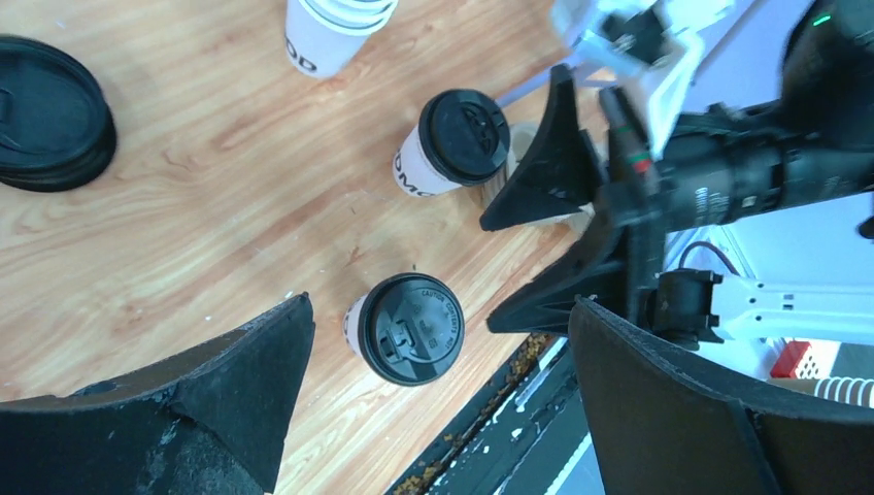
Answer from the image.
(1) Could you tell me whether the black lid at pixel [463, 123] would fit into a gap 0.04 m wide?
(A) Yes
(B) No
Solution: B
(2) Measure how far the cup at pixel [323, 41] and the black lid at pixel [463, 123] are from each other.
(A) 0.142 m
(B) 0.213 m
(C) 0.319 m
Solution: A
